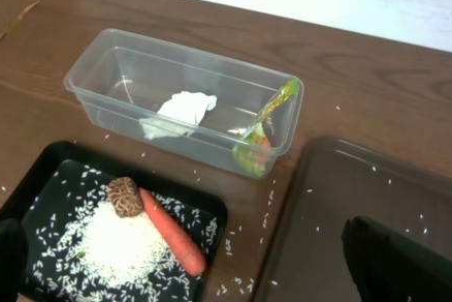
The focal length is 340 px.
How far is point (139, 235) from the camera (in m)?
0.43
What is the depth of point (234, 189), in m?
0.47
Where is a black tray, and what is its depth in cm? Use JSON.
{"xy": [64, 157], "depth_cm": 49.3}
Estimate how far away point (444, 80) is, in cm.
58.9
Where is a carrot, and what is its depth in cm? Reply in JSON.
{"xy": [190, 257], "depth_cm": 39.2}
